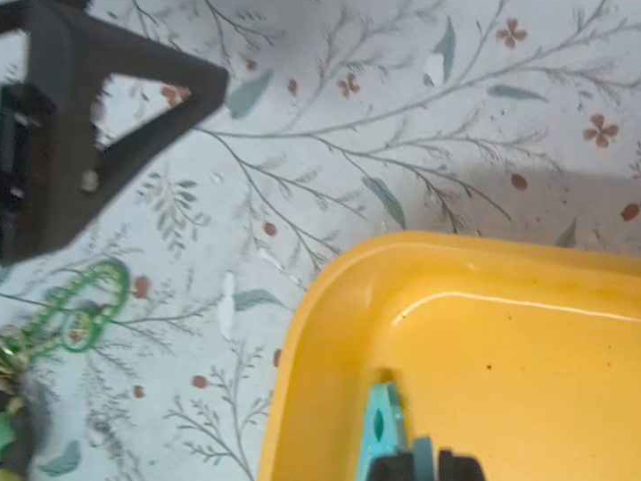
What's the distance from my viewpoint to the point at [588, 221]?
I'd estimate 25.0 centimetres.

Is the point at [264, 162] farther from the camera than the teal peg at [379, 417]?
yes

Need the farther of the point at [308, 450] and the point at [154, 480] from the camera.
The point at [154, 480] lies farther out.

